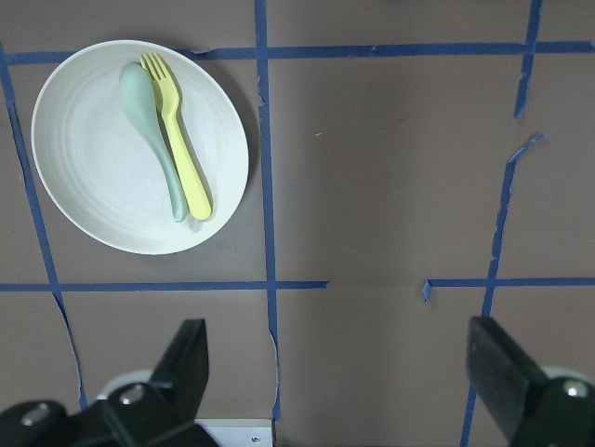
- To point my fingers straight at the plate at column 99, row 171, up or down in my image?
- Should be up.
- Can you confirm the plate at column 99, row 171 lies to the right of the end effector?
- No.
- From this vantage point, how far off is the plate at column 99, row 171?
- Close to 17.0 in.
